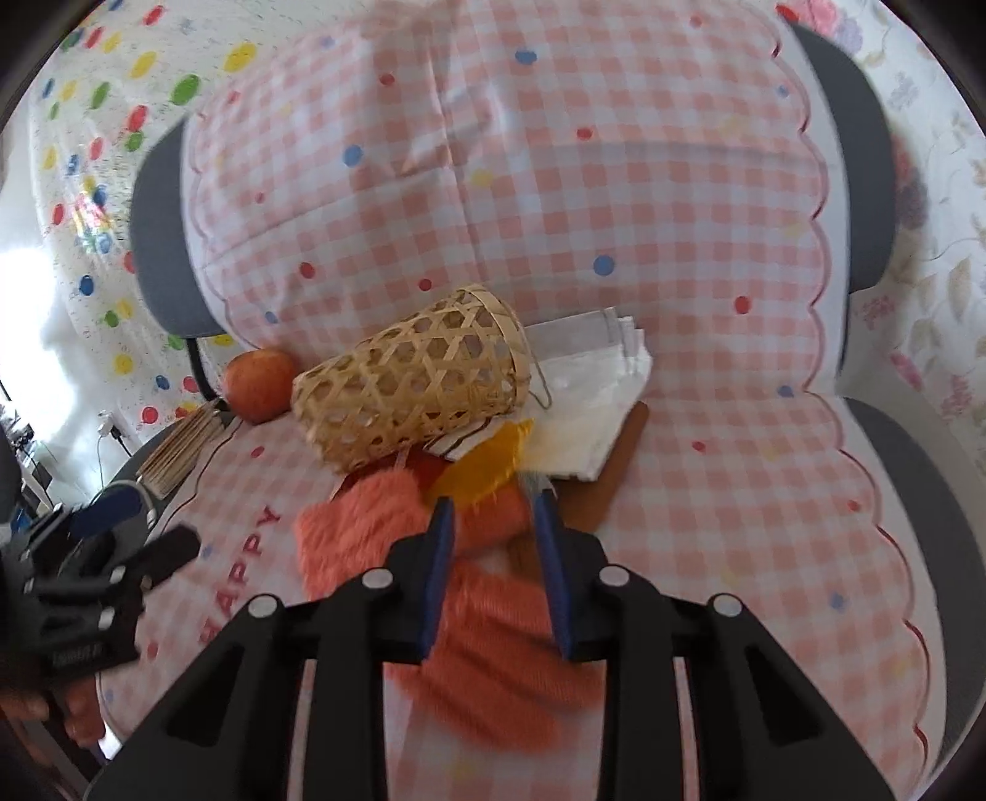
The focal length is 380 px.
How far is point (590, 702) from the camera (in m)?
0.119
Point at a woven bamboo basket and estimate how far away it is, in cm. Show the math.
Location: (453, 365)
Edge pixels: (385, 330), (442, 434)
Apparent size = √((442 − 385)² + (434 − 330)²) = 119 px
True size ≈ 7.2 cm
Distance = focal length × true size ÷ apparent size = 380 × 7.2 ÷ 119 = 23.0 cm
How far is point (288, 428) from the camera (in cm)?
30.5
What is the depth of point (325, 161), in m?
0.203
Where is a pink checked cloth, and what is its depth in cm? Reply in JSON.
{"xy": [645, 159], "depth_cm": 19.1}
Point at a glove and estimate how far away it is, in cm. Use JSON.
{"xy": [498, 683], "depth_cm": 12.0}
